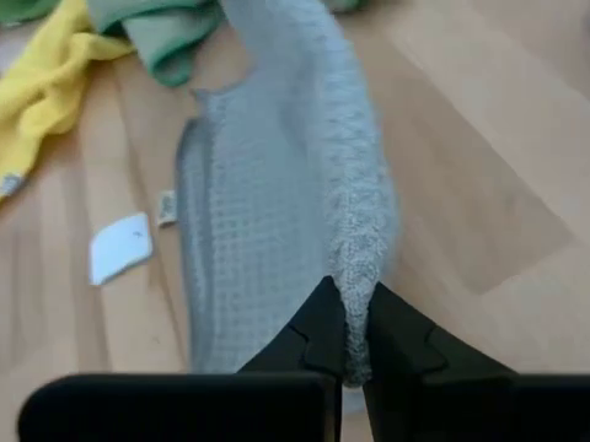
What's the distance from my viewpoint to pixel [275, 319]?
193 millimeters from the camera.
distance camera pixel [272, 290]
201 millimeters, roughly.
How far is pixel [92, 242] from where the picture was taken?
Its depth is about 275 millimeters.
